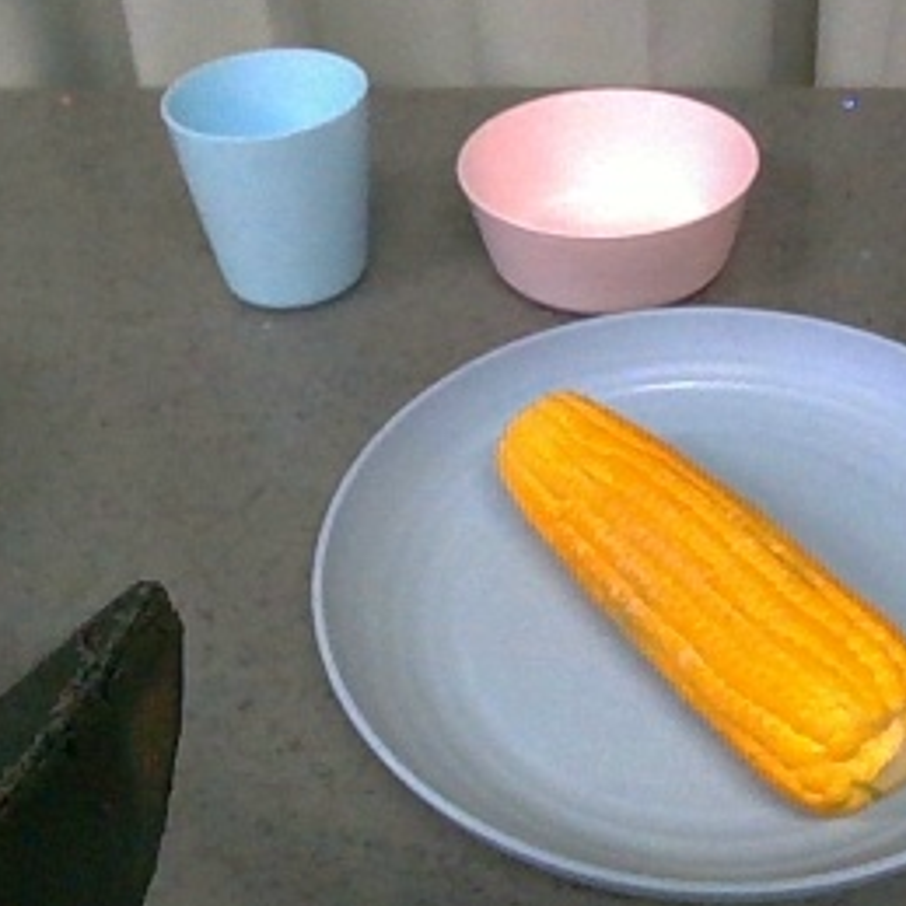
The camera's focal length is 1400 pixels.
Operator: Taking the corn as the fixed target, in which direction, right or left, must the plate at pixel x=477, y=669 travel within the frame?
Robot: right
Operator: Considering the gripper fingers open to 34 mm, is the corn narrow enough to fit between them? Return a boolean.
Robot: false
